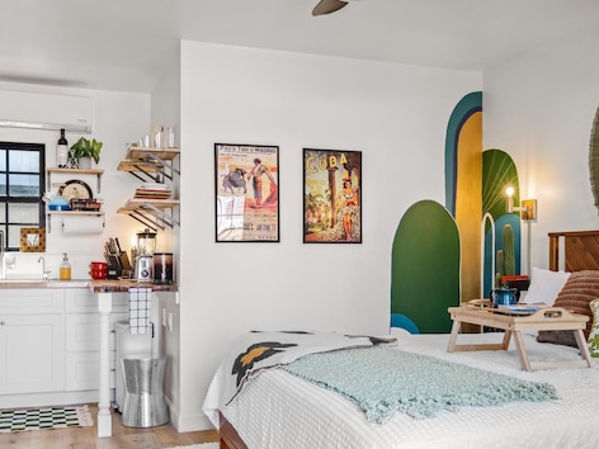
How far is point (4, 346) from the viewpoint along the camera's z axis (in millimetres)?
5158

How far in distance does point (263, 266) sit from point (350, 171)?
96 cm

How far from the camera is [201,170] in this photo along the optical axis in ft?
15.0

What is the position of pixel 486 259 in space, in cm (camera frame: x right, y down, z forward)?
(146, 27, 520)

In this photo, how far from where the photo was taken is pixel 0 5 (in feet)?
12.8

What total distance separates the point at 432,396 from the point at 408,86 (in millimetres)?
3414

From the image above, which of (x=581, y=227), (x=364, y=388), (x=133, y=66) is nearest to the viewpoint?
(x=364, y=388)

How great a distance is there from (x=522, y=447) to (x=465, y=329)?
3.34m

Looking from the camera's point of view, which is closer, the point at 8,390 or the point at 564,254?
the point at 564,254

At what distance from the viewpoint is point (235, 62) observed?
464cm

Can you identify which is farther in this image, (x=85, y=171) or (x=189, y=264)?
(x=85, y=171)

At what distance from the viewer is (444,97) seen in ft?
17.1

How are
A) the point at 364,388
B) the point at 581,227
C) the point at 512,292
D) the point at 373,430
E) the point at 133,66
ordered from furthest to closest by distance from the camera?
the point at 133,66, the point at 581,227, the point at 512,292, the point at 364,388, the point at 373,430

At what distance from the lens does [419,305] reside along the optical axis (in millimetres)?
5106

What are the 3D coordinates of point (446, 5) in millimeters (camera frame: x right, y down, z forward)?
(841, -1256, 3842)

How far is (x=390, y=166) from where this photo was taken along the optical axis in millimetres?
5057

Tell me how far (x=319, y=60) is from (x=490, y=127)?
1.46m

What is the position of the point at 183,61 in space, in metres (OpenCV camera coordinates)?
(-0.77, -1.09, 4.50)

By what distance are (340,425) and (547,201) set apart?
119 inches

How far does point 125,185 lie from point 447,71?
295 centimetres

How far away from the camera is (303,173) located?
15.8 ft

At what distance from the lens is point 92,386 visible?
5.35m

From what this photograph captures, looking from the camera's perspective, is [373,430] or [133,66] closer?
[373,430]
